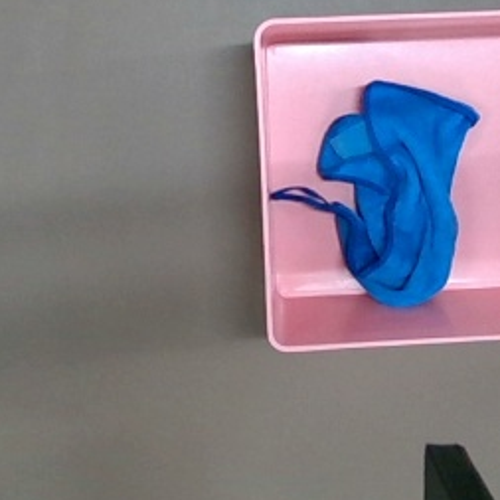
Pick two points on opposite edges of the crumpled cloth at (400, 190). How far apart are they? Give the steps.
Physical size ≈ 16.0 cm
Opposite edges: (344, 253), (474, 109)
Apparent size = √((474 - 344)² + (253 - 109)²) = 194 px
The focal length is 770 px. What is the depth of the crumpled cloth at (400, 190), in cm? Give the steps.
Distance from the camera = focal length · physical size / apparent size = 770 · 16.0 / 194 = 63.5 cm
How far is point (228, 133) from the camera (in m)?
0.641
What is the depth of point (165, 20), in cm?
62.7
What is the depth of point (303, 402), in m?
0.676
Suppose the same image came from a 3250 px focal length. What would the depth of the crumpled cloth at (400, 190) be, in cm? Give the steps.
Distance from the camera = focal length · physical size / apparent size = 3250 · 16.0 / 194 = 268.0 cm
